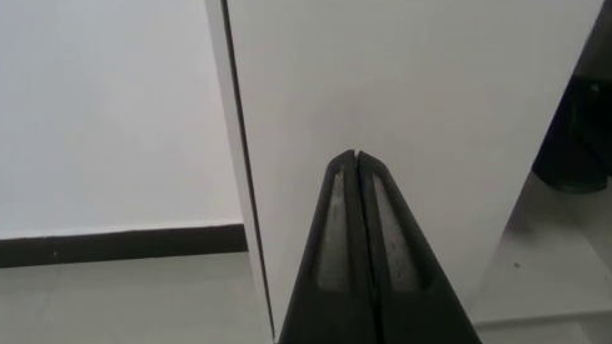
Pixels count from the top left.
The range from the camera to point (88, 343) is 0.723 m.
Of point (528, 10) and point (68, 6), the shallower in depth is point (528, 10).
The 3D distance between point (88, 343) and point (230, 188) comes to 0.367 m.
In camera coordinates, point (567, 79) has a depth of 0.312 m.
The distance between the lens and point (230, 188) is 0.756 m.
